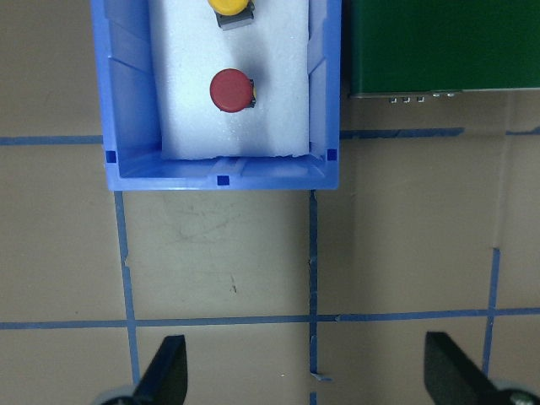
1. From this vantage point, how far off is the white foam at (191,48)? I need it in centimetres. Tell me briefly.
Looks like 41.7cm.
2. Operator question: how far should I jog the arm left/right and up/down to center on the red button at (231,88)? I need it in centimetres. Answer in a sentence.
Slide 5.1cm to the left and 13.9cm up.
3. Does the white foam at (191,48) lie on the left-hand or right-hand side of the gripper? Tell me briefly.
Left, as far as I can tell.
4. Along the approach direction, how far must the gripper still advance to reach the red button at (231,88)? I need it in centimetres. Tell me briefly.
Around 20.8cm to go.
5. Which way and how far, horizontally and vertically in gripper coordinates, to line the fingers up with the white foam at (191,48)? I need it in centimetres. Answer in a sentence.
You'd move 10.0cm to the left and 19.3cm up.
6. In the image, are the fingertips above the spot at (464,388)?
Yes.
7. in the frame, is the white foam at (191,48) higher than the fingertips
Yes.
